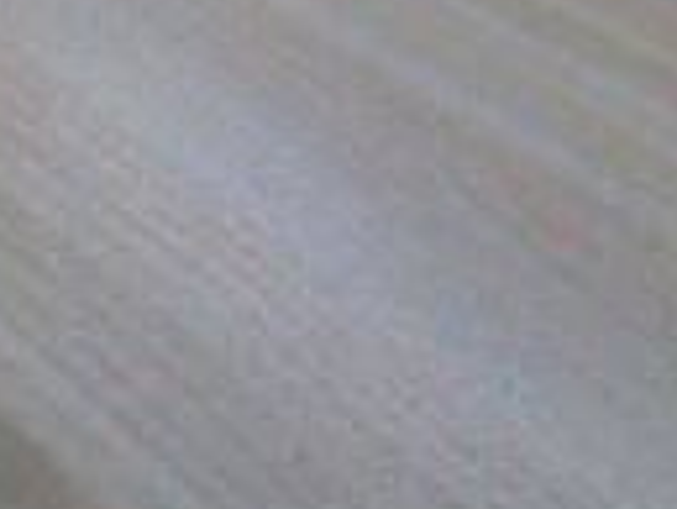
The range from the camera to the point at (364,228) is 11.6 cm.
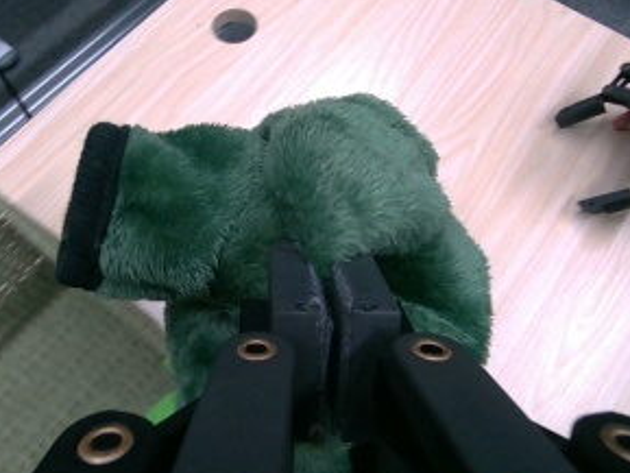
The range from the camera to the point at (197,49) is 50.3 cm.
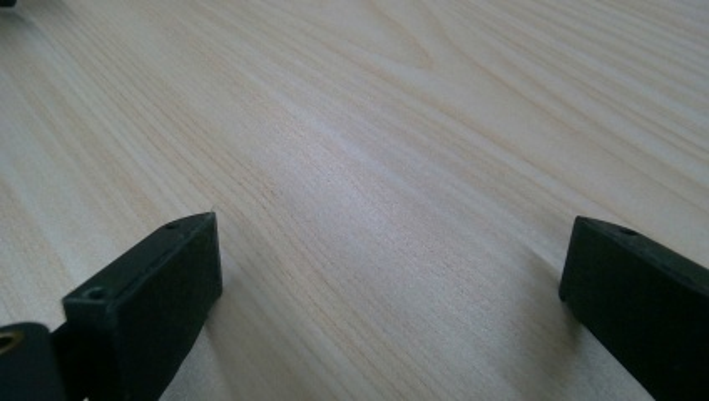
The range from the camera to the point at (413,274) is 10.0 cm.
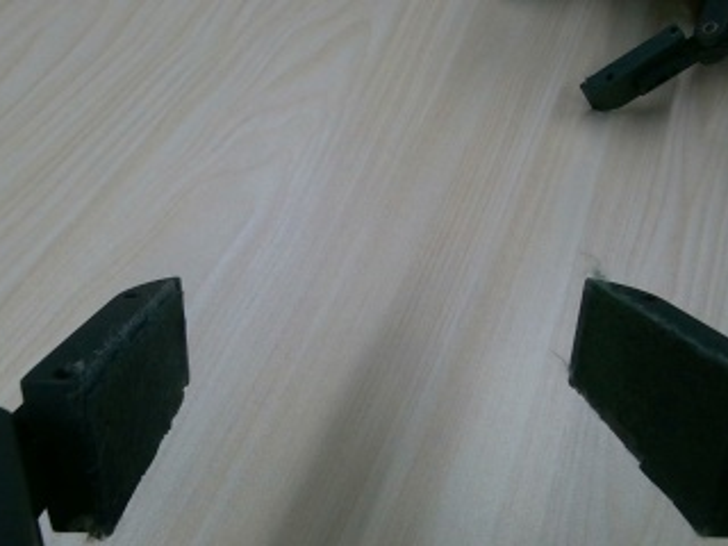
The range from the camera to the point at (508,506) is 15.7 cm.
